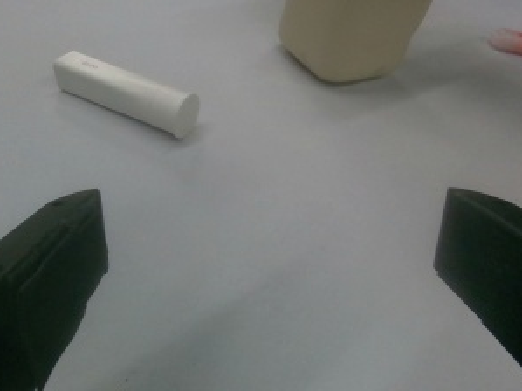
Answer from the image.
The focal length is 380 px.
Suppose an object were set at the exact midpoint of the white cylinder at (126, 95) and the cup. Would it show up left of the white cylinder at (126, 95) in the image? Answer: no
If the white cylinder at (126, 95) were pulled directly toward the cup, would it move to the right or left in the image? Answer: right
